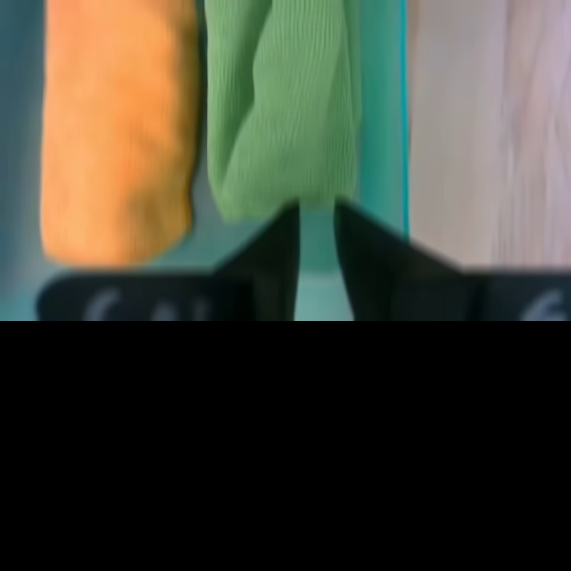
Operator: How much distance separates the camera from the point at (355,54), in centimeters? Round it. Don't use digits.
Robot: Fourteen centimetres.
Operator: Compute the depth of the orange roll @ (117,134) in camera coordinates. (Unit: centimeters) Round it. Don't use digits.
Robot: Twelve centimetres.
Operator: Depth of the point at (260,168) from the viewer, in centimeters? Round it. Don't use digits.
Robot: Eleven centimetres.
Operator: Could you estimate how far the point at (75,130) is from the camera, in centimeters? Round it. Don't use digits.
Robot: Twelve centimetres.
